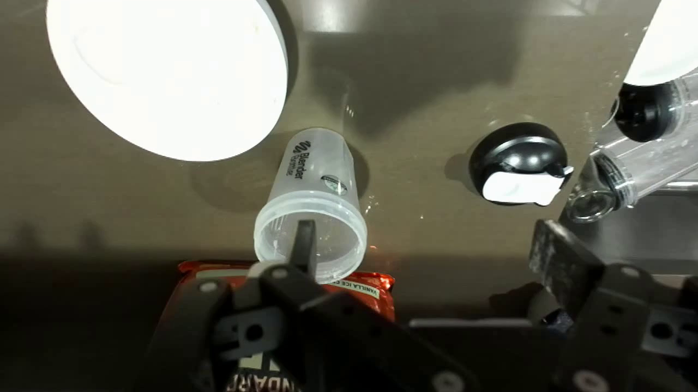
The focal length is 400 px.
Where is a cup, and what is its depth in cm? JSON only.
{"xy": [313, 195], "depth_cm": 30.3}
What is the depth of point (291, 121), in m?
0.40
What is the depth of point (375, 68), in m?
0.36
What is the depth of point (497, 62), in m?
0.36
